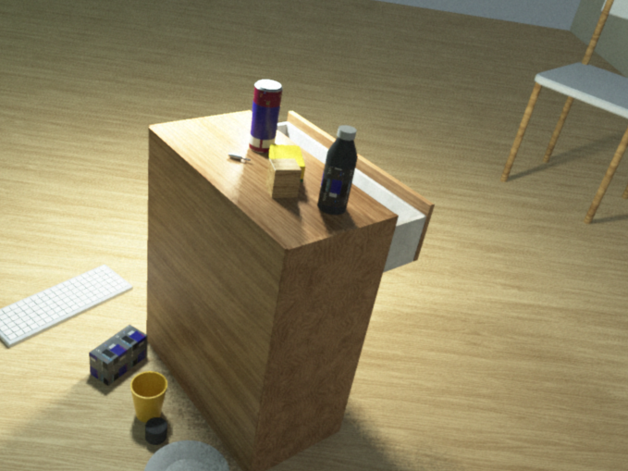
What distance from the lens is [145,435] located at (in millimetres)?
1318

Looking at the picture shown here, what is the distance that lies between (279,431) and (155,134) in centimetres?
64.7

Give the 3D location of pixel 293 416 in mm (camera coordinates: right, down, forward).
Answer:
(-41, 368, 1265)

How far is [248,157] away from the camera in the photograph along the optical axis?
121.7 cm

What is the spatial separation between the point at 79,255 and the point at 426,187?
137.3 cm

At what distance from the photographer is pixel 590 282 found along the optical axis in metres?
2.13

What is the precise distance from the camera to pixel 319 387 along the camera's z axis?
1.27m

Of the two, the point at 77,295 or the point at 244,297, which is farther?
the point at 77,295

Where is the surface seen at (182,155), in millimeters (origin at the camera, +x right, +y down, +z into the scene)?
(-248, -150, 1181)

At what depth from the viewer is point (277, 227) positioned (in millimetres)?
1025

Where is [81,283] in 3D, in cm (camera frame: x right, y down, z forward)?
(-63.3, 13.1, 168.9)

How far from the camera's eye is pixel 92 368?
143.4cm

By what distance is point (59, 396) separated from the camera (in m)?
1.38

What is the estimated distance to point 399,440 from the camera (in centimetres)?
143.8

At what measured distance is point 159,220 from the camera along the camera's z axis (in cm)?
133.2

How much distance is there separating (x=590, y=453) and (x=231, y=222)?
1.05 meters

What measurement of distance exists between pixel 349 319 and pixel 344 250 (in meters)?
0.19

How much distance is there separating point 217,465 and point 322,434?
0.795ft

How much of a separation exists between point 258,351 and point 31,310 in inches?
30.08
